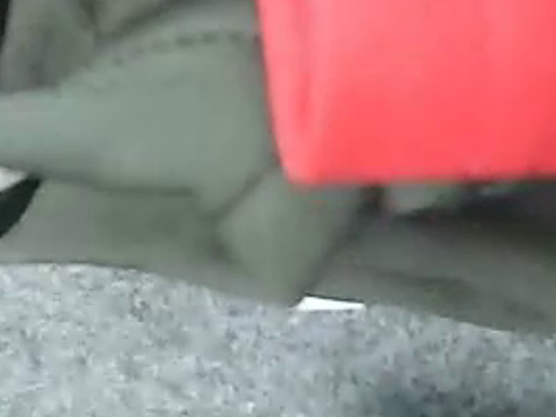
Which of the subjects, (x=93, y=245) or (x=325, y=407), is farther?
(x=325, y=407)

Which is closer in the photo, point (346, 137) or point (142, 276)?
point (346, 137)

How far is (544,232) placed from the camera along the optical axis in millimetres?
136

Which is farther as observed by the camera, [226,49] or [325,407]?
[325,407]

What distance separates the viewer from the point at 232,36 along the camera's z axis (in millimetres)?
73

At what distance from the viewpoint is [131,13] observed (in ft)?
0.29

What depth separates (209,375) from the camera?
0.512ft

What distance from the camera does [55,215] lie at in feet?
0.36

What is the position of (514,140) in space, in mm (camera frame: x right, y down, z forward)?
(15, -4, 62)

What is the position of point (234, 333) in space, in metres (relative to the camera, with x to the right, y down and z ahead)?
(-0.007, 0.021, 0.156)

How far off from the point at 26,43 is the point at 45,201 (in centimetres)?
2.0

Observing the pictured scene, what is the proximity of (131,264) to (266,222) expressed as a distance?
0.04m

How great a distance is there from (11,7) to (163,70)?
33 millimetres

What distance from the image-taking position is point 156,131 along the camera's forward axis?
0.07 metres

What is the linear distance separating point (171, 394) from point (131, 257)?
0.06 meters

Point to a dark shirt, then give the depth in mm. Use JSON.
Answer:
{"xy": [135, 102], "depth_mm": 75}

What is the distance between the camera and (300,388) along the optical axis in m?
0.15

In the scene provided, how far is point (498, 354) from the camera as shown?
5.92 inches
